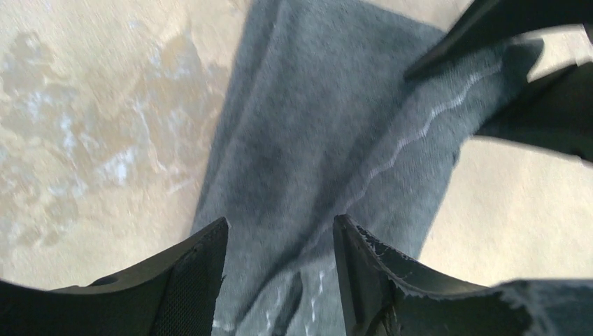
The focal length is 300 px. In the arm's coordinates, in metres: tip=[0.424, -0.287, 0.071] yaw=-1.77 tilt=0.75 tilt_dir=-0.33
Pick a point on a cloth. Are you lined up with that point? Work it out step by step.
Cloth: pixel (340, 136)
Spot straight below the gripper: (279, 201)
Gap right in the image ~ 0.042 m
Gap up in the image ~ 0.043 m
Image right, in the arm's axes = (cos(yaw), sin(yaw)) = (cos(-1.77), sin(-1.77)) = (-0.198, -0.980)
Image up, in the arm's axes = (-sin(yaw), cos(yaw)) = (0.980, -0.198)
Move = gap right * image right + gap up * image up = 0.042 * (-0.198, -0.980) + 0.043 * (0.980, -0.198) = (0.034, -0.050) m
Goal = tip + move = (0.424, -0.287) + (0.034, -0.050) = (0.458, -0.337) m
Distance to move = sqrt(0.034**2 + (-0.050)**2) = 0.060 m
Lined up (within 0.02 m)? 0.060 >= 0.02, so no
